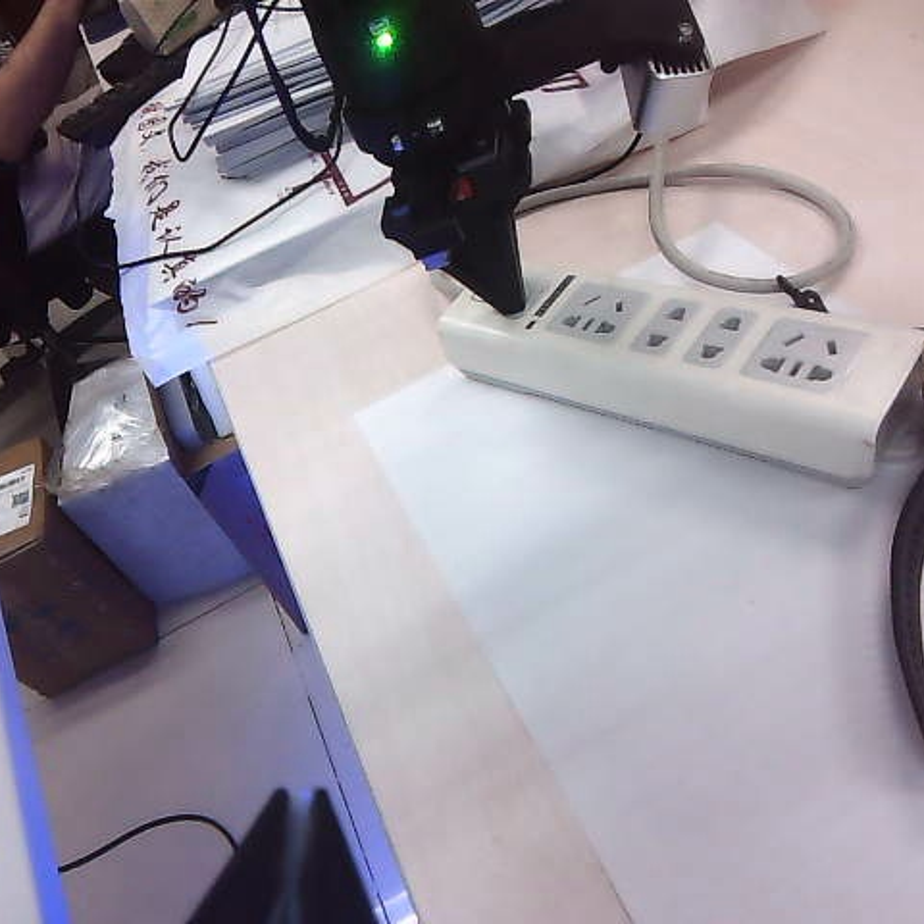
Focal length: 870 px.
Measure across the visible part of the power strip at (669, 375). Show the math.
Physical span: about 6.0 cm
Opposite edges: (656, 425), (694, 290)
Span in pixels = sqrt((694 - 656)^2 + (425 - 290)^2) = 140 px
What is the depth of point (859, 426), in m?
0.299
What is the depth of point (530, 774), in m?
0.292
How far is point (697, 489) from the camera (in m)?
0.345
